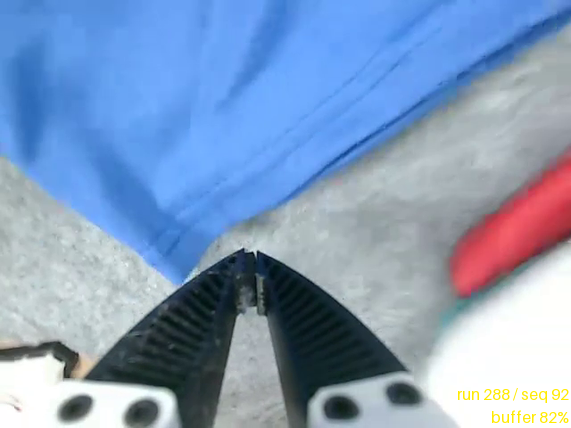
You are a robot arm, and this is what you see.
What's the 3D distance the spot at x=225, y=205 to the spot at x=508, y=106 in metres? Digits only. 0.110
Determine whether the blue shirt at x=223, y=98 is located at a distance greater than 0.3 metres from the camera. No.
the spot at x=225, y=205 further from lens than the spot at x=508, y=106 Yes.
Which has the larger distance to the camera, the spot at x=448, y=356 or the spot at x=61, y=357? spot at x=61, y=357
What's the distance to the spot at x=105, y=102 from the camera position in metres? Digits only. 0.148
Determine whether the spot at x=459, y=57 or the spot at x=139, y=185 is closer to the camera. spot at x=459, y=57
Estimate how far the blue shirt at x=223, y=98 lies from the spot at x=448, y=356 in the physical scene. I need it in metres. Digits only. 0.125
